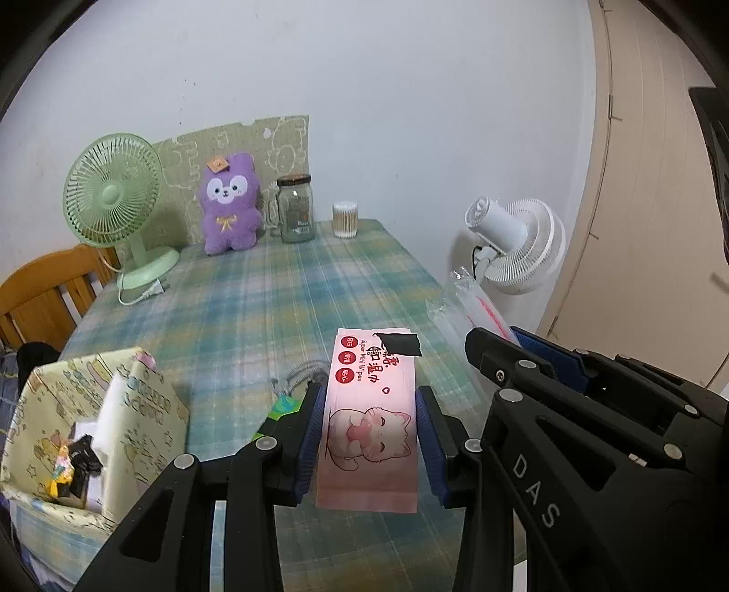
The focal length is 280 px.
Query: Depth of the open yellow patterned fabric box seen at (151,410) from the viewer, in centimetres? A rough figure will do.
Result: Approx. 16 centimetres.
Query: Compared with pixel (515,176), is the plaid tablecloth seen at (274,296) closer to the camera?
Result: Yes.
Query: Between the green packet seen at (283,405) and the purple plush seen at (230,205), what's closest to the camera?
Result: The green packet.
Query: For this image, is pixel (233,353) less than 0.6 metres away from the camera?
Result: Yes.
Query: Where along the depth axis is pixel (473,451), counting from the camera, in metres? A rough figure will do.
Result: Approx. 0.07 metres.
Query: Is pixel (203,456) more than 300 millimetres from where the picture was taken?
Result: No.
